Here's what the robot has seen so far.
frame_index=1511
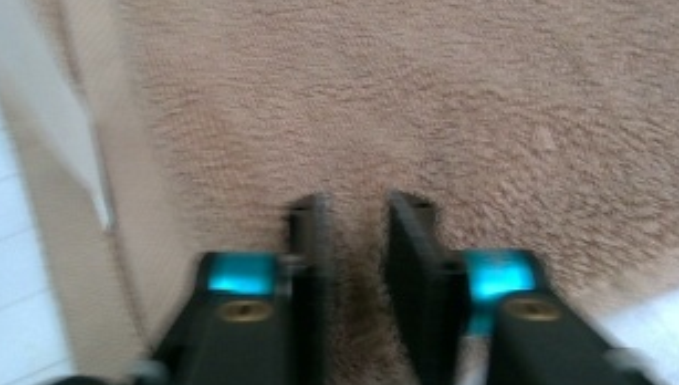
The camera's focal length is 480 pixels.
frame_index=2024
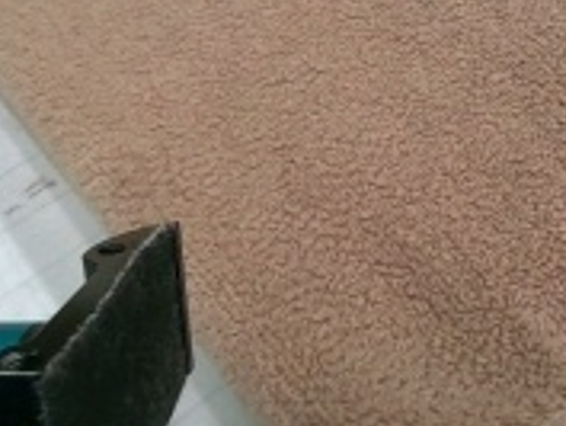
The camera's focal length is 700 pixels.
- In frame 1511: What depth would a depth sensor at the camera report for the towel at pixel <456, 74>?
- About 0.145 m.
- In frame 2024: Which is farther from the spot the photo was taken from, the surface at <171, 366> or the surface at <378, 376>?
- Looks like the surface at <378, 376>.
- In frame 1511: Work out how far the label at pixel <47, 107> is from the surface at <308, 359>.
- Estimated: 0.120 m.
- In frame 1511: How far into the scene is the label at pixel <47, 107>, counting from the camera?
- I'd say 0.143 m.
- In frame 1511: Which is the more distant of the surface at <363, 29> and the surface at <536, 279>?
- It's the surface at <363, 29>.
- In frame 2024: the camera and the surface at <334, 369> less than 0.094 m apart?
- No.
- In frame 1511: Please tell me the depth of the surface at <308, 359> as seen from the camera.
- Somewhere near 0.076 m.
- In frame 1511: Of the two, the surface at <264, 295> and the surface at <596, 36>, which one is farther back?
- It would be the surface at <596, 36>.
